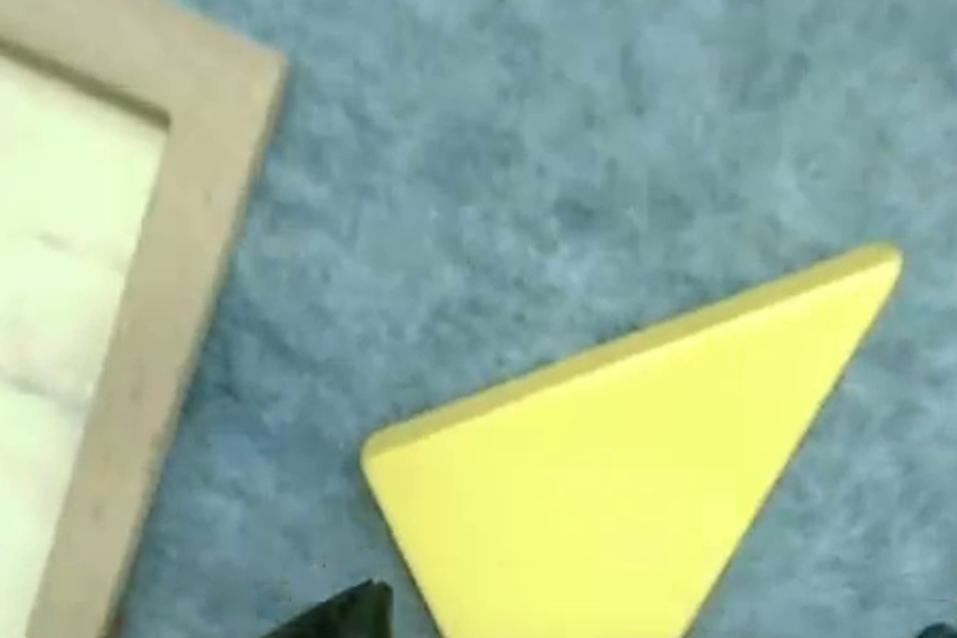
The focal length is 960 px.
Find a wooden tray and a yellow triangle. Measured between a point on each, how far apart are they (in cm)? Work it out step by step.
Wooden tray: at (3, 146), depth ≈ 11.3 cm
Yellow triangle: at (568, 506), depth ≈ 12.3 cm
Gap across the image ≈ 8.0 cm
Depth gap = 12.3 - 11.3 = 1.0 cm
Distance = √(gap across the image² + depth gap²) = √(8.0² + 1.0²) = 8.1 cm
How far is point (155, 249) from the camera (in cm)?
11.2
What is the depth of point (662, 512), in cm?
12.3
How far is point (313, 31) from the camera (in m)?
0.11
